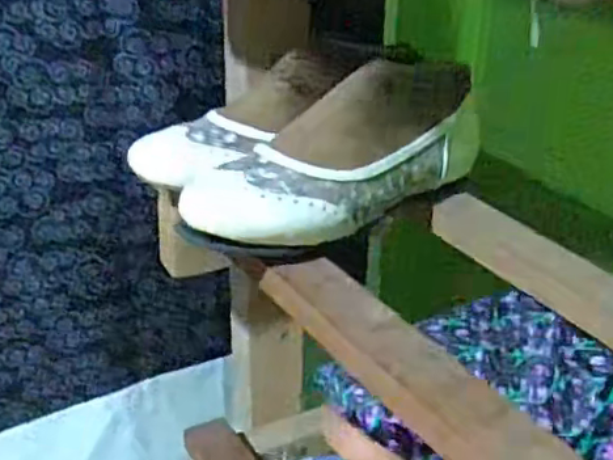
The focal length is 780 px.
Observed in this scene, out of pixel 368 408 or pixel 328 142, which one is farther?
pixel 328 142

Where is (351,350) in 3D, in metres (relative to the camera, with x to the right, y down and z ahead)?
(0.023, 0.063, 0.405)

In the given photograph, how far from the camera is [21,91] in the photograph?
0.580m

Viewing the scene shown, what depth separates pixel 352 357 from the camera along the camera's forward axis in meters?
0.403

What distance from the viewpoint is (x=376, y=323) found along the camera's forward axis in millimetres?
418

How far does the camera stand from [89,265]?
66.6 centimetres

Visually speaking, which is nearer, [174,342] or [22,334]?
[22,334]

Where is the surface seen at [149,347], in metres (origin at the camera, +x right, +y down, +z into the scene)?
(-0.147, 0.110, 0.736)

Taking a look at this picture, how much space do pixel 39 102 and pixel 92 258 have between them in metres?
0.142

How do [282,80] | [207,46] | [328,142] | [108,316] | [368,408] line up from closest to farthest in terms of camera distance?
[368,408], [328,142], [282,80], [207,46], [108,316]

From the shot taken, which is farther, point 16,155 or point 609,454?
point 16,155

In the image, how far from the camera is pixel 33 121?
0.594m

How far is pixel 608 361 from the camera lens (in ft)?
1.477

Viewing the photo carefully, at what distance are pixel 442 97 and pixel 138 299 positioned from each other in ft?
1.084

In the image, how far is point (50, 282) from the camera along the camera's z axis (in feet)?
2.143

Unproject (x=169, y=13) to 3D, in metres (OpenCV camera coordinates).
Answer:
(-0.104, -0.164, 0.596)

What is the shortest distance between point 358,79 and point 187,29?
7.15 inches

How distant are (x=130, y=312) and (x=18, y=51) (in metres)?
0.249

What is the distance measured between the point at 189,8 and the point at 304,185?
0.717 feet

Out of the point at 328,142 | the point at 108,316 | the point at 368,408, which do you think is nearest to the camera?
the point at 368,408

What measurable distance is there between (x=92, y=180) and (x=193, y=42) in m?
0.137

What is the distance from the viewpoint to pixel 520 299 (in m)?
0.505

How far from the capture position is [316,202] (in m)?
0.455
